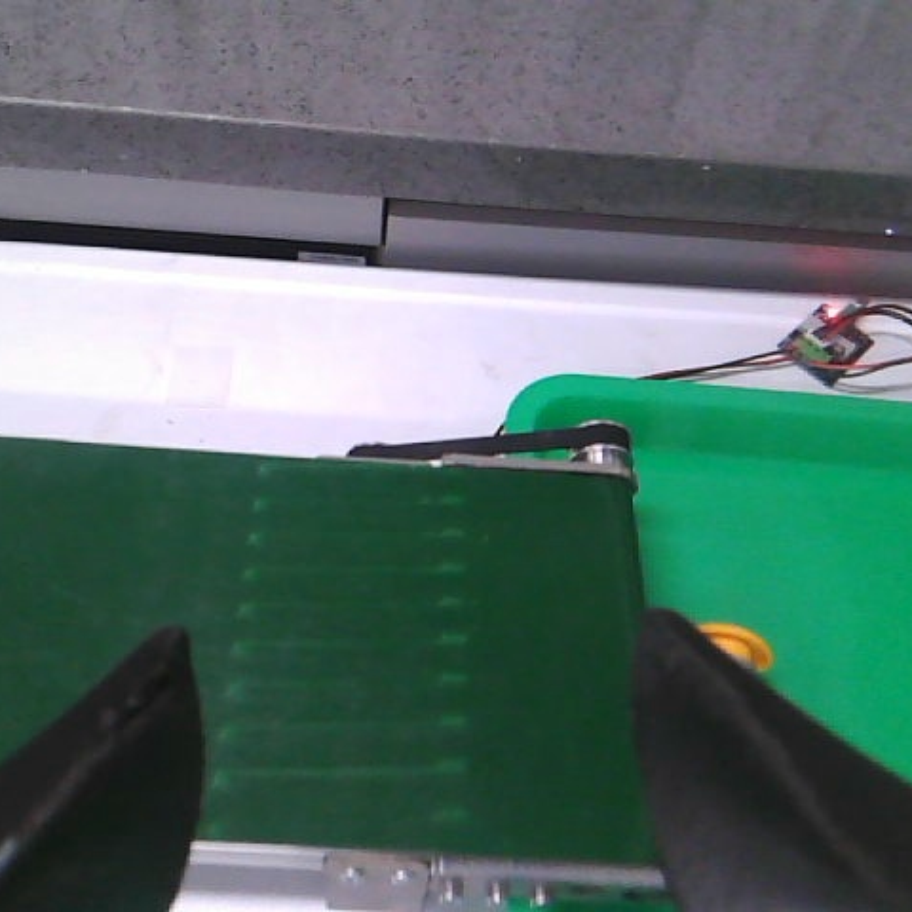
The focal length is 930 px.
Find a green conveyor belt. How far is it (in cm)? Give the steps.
Position in the image: (187, 607)
Edges: (218, 838), (238, 454)
Size in pixels = sqrt((238 - 218)^2 + (838 - 454)^2) = 385 px
True size ≈ 14.1 cm
Depth = focal length * true size / size in pixels = 930 * 14.1 / 385 = 34.1 cm
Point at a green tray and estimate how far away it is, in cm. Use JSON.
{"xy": [869, 532], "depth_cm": 44.9}
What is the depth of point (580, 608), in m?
0.34
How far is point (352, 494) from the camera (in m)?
0.36
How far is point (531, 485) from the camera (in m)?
0.37
